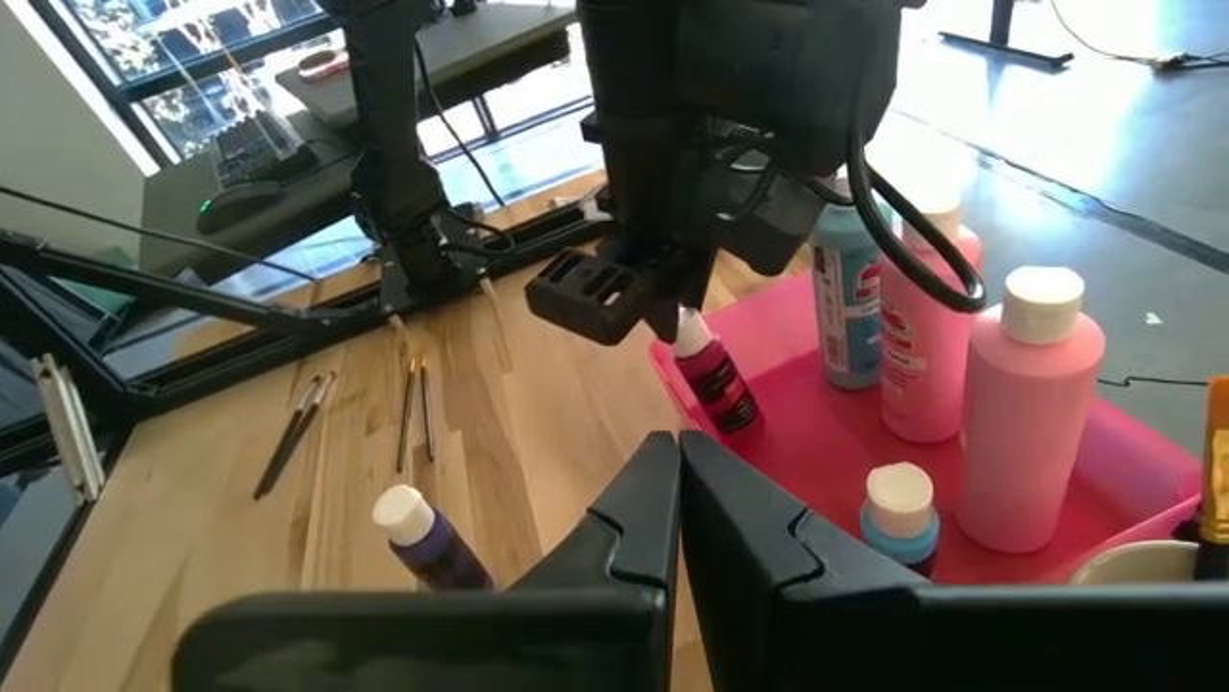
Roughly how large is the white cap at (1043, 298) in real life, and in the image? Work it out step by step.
Real size ~ 3.0 cm
Edges: (1041, 343), (1045, 268)
Apparent size = sqrt((1045 - 1041)**2 + (343 - 268)**2) = 75 px
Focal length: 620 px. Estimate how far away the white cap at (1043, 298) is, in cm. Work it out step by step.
Distance = focal length * real size / apparent size = 620 * 3.0 / 75 = 24.8 cm
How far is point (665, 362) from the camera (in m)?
0.44
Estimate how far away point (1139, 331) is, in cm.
147.4
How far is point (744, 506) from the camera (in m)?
0.07
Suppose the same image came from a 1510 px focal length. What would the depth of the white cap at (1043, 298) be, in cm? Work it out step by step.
Distance = focal length * real size / apparent size = 1510 * 3.0 / 75 = 60.4 cm
